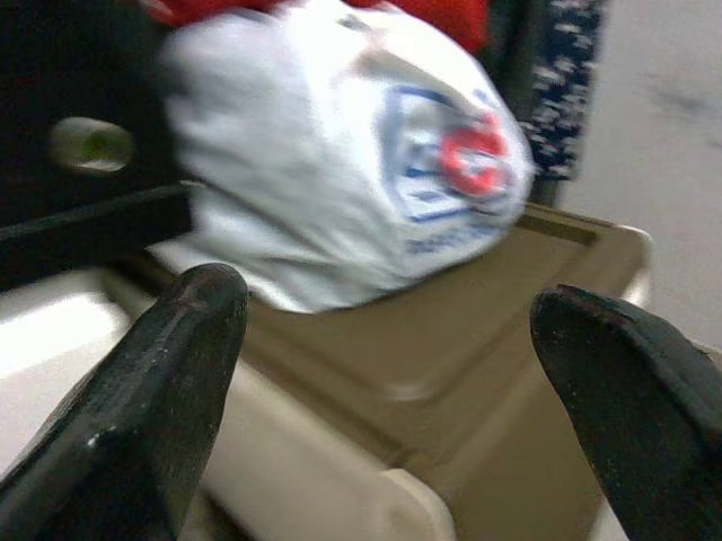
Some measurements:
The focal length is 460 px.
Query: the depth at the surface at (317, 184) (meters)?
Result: Roughly 0.289 meters
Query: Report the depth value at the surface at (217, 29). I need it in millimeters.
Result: Roughly 289 millimeters
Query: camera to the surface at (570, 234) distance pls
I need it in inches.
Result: Roughly 17.6 inches
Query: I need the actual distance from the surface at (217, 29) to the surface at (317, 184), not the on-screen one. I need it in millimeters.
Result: Roughly 117 millimeters
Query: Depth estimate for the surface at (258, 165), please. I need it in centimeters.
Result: Roughly 28.7 centimeters
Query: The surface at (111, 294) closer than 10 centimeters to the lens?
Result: Nope
